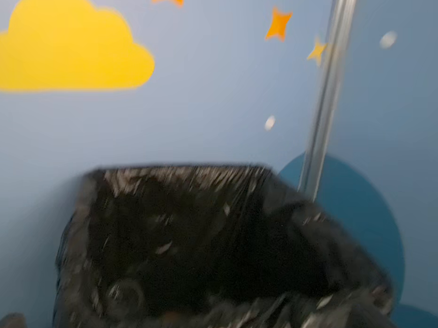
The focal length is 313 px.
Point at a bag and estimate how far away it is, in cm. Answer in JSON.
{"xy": [177, 323], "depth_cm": 22.5}
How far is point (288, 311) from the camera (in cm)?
23.6
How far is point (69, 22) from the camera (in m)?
0.41
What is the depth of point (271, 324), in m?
0.23
